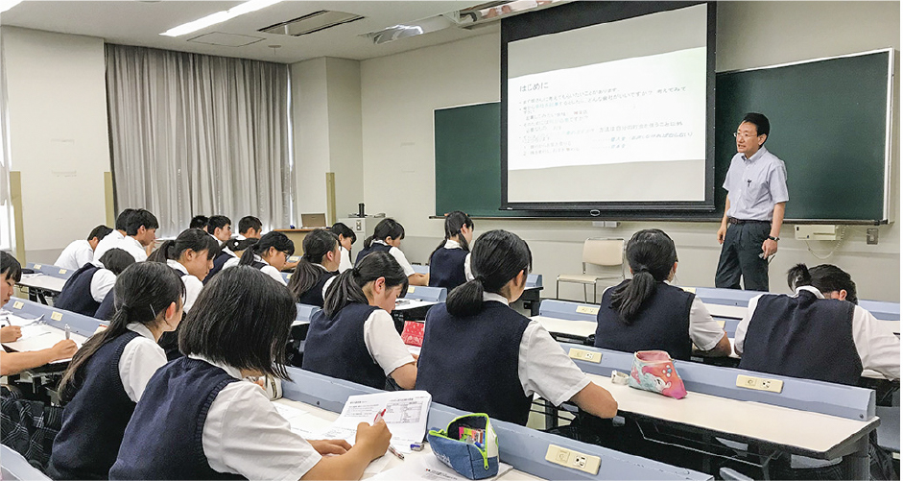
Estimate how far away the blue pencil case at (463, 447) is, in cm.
155.7
